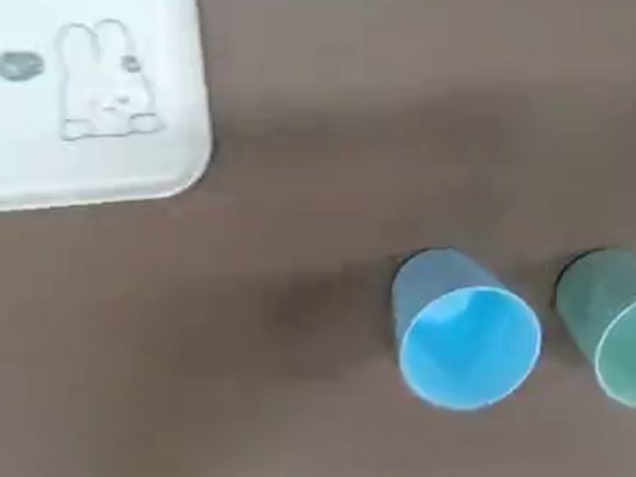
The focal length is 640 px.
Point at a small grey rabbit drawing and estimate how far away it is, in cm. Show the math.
Pixel: (108, 85)
Endpoints: (102, 20), (112, 136)
Size in the image = sqrt((112 - 102)^2 + (136 - 20)^2) = 116 px
True size ≈ 6.2 cm
Depth = focal length * true size / size in the image = 640 * 6.2 / 116 = 34.2 cm
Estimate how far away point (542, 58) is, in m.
0.362
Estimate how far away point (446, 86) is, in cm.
36.8
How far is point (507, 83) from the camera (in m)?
0.367
